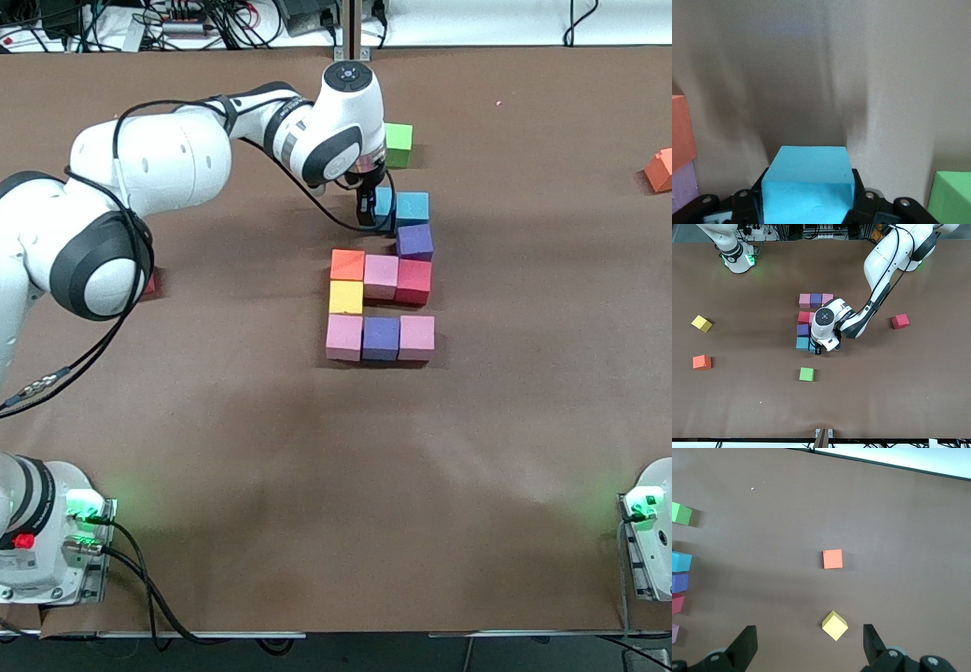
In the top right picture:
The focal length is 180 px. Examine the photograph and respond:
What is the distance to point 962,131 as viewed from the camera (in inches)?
6.79

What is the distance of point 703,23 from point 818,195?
15.9 centimetres

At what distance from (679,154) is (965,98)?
0.26 m

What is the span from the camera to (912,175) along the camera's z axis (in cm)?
18.3

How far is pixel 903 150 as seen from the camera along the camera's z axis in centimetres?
17.6

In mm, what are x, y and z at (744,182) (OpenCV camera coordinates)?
(-78, 71, 183)

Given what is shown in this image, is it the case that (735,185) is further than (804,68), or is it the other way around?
(735,185)

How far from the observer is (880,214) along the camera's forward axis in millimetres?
100

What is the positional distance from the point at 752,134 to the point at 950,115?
7.29 inches

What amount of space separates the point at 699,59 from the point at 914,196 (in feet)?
0.80

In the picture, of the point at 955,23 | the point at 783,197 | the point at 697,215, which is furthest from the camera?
the point at 955,23

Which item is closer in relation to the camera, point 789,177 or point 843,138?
point 789,177

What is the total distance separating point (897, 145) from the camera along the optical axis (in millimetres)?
175

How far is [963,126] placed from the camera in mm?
171

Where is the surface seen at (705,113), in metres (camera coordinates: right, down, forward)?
(-0.105, 0.001, 0.165)

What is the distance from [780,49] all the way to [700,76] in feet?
0.24

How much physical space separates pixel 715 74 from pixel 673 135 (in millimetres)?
60

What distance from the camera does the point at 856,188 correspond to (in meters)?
0.12

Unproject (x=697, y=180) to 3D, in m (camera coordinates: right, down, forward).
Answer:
(-0.124, 0.069, 0.182)

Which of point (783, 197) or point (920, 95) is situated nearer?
point (783, 197)

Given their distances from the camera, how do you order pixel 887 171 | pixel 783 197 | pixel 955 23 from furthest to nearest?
pixel 887 171, pixel 955 23, pixel 783 197

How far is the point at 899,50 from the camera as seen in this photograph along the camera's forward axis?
153 mm

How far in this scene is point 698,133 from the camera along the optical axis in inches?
6.68
